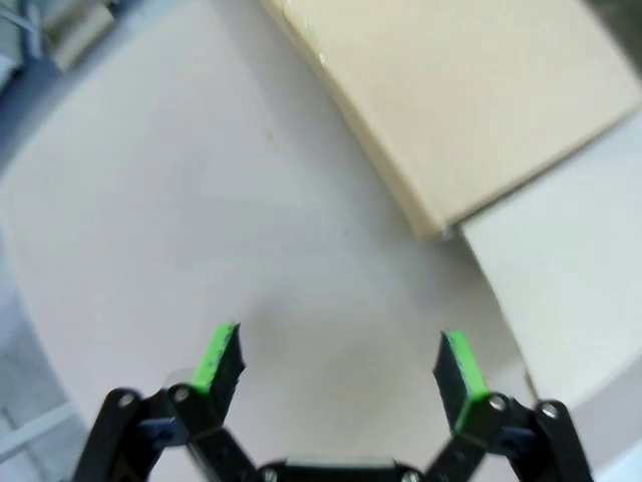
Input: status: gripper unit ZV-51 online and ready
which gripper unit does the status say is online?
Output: the status says unit ZV-51 is online.
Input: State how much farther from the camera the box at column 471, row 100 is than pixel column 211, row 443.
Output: 6.5 cm
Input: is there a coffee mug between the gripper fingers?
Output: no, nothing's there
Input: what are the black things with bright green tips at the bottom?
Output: they're the fingers of a gripper.
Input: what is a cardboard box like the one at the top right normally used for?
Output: it's normally used for storing or shipping things.
